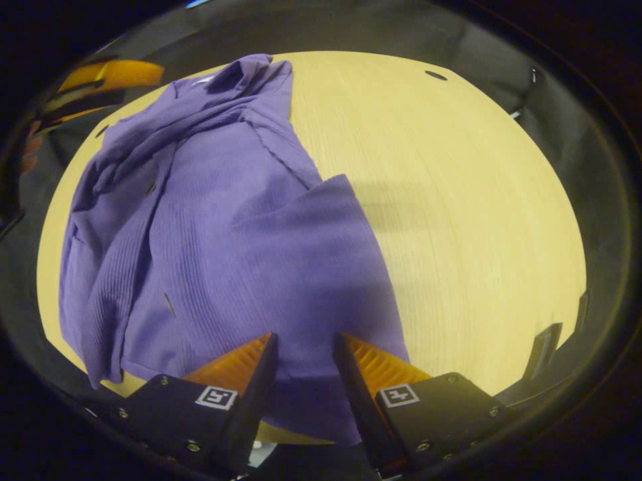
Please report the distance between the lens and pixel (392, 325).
4.8in
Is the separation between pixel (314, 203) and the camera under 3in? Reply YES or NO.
NO
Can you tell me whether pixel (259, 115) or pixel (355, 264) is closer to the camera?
pixel (355, 264)
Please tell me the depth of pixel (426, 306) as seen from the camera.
5.2in
